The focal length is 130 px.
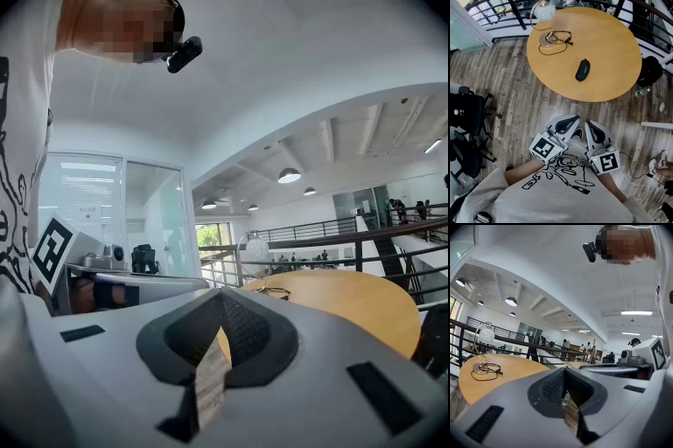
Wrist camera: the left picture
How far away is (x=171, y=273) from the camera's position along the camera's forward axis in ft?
8.423

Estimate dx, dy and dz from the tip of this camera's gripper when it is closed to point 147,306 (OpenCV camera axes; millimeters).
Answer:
(-33, -6, -45)

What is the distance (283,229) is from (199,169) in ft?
17.997

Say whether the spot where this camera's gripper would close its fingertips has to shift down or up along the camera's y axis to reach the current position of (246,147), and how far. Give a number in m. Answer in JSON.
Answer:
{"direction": "up", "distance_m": 1.014}

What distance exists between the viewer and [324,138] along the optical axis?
10.618 feet

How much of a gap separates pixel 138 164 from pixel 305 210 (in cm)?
653.1

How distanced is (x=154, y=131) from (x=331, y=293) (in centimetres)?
290.0

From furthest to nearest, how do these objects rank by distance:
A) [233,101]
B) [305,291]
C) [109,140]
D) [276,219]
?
[276,219]
[233,101]
[109,140]
[305,291]

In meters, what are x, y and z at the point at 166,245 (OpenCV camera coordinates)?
(-1.206, 0.454, 2.629)

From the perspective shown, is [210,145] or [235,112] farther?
[210,145]

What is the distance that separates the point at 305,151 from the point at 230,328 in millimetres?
5503

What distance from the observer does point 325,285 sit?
674mm

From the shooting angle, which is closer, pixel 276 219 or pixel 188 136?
pixel 188 136

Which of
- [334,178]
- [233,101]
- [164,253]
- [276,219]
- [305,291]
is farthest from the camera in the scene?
[276,219]

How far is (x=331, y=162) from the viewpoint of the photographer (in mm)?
4494

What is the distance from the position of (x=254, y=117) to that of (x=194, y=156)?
124.3 centimetres

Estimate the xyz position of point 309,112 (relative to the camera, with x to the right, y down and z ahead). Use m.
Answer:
(0.862, -1.115, 0.957)

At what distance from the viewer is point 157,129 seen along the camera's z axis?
1830 mm

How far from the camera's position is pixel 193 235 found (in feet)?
6.970

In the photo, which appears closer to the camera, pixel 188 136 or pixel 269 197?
pixel 188 136

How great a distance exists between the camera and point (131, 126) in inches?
60.02

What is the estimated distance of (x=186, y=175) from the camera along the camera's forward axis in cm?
216.9

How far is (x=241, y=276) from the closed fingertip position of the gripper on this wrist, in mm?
1766

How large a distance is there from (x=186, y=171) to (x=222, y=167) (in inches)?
27.35

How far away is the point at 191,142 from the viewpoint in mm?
2324

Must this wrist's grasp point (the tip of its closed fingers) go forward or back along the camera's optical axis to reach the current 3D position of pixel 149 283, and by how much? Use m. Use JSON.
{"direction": "back", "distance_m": 0.021}

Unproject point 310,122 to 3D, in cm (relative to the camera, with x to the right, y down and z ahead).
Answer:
(93.2, -108.2, 107.1)
